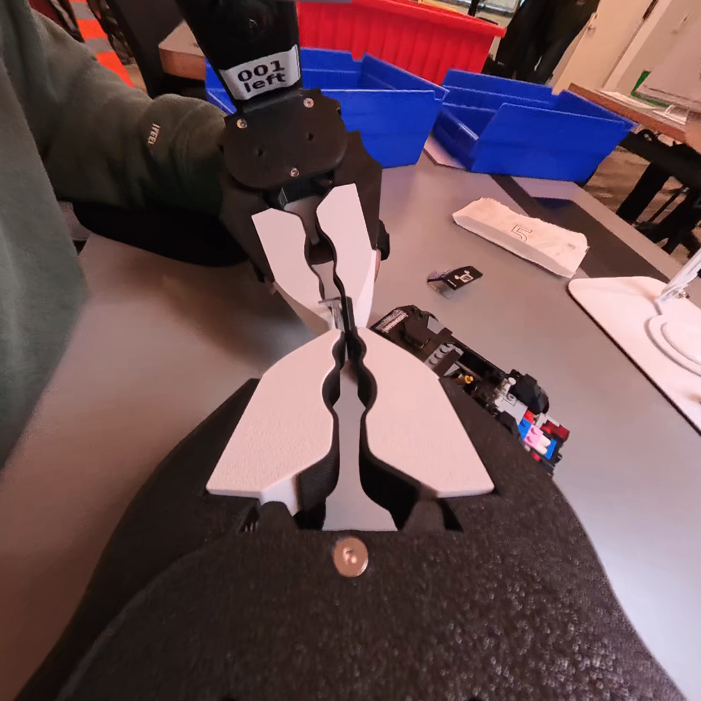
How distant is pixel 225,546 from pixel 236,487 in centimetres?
Approx. 1.4 centimeters.

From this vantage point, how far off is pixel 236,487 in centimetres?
Approx. 6.4 centimeters.

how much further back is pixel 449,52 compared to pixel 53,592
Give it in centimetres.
Approx. 47.2 centimeters.

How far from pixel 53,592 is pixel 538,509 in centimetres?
Approx. 20.3 centimeters.

